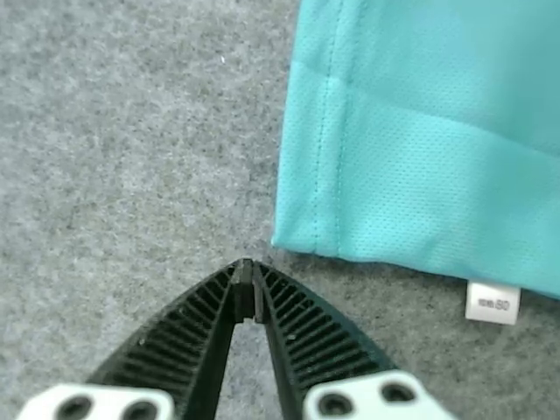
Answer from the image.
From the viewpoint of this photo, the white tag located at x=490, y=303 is 0.120 m away.
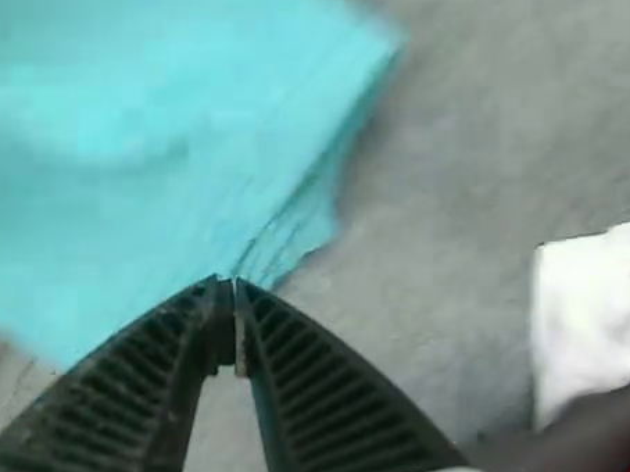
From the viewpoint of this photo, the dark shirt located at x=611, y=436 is 0.196 m away.
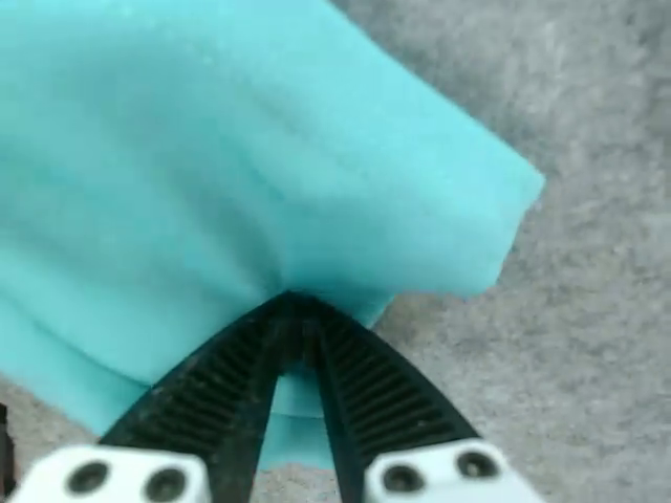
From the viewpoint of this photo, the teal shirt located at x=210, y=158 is 0.101 m away.
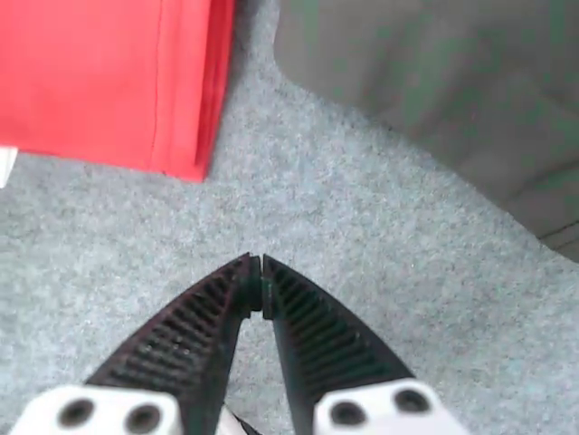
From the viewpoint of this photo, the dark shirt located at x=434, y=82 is 0.130 m away.
